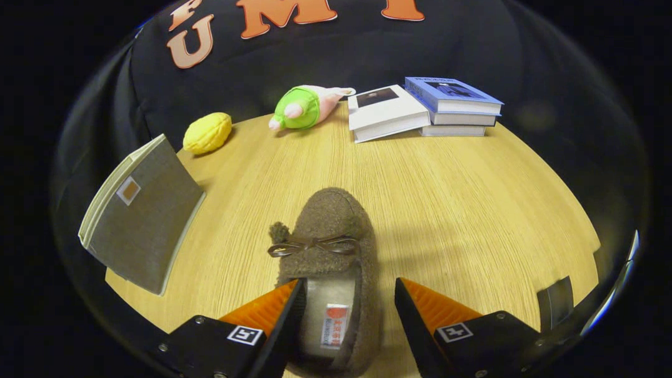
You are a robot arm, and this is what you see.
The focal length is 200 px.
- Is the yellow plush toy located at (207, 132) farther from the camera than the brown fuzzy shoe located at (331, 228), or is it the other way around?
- The yellow plush toy is further away.
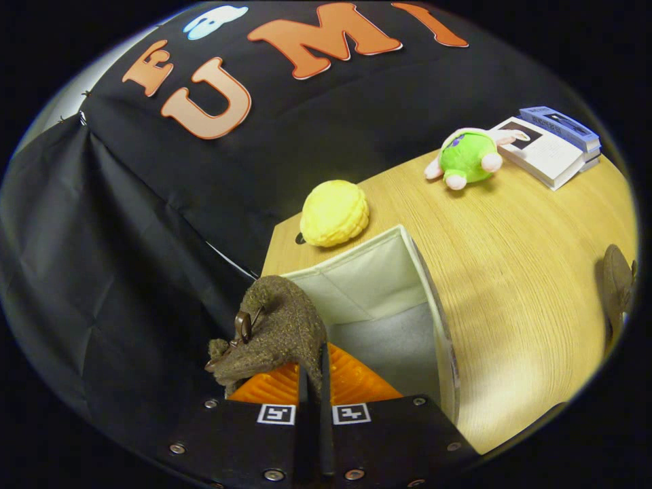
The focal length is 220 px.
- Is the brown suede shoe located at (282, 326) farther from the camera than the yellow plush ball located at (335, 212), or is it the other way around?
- The yellow plush ball is further away.
